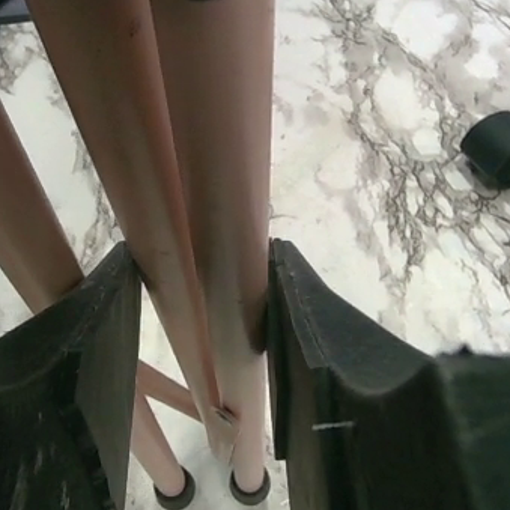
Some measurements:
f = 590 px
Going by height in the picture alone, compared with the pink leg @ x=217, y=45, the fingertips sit lower.
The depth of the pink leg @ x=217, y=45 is 7.8 centimetres.
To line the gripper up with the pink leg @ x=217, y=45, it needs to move 0.3 centimetres to the right.
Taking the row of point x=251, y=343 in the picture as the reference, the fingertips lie above it.
